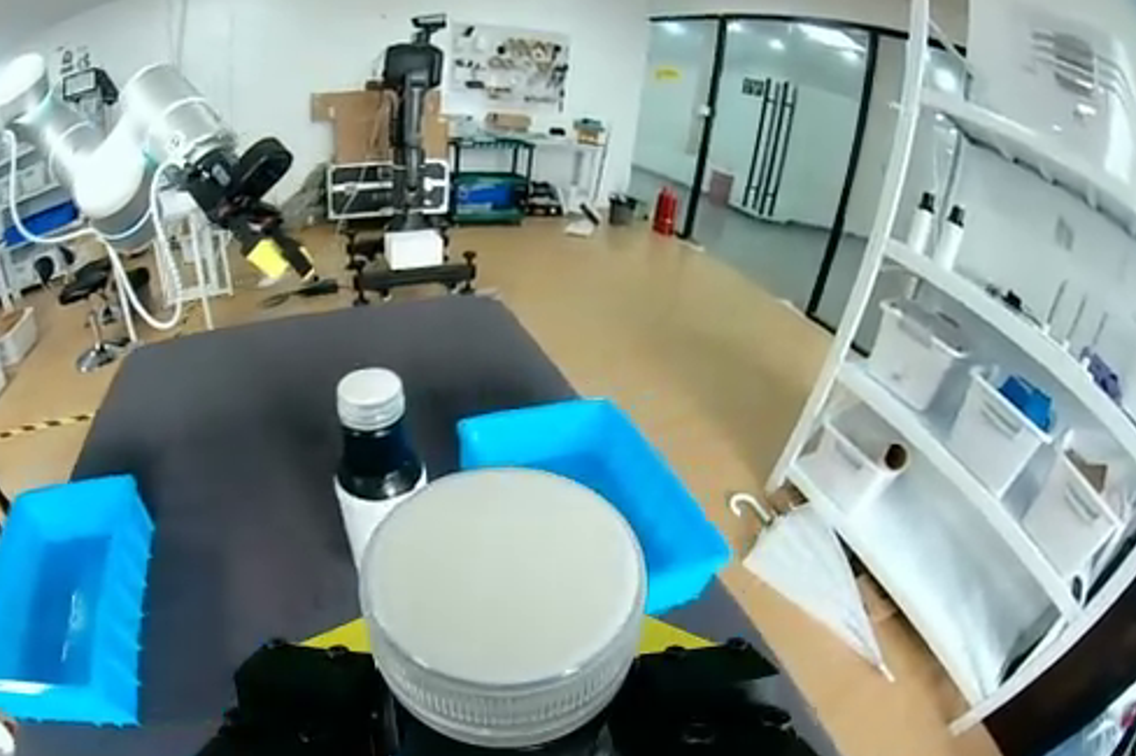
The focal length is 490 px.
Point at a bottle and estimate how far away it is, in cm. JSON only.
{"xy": [382, 471], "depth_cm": 30.1}
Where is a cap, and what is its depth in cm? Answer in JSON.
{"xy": [501, 580], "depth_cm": 6.9}
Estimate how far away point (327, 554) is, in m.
0.411
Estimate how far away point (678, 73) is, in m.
3.573
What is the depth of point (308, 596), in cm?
37.5
